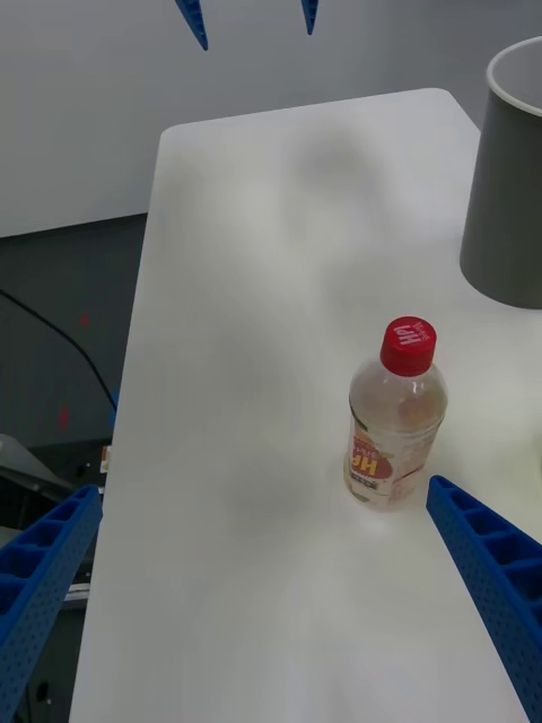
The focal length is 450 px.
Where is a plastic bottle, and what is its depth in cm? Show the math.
Position in the image: (393, 429)
Endpoints: (350, 409), (443, 415)
Size in the image = √((443 - 350)² + (415 - 409)²) = 93 px
Real size ≈ 6.2 cm
Depth = focal length × real size / size in the image = 450 × 6.2 / 93 = 30.0 cm
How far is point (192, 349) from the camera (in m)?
0.55
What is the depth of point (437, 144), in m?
0.79
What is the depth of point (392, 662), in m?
0.34
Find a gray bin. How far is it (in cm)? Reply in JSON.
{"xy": [514, 181], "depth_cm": 43.7}
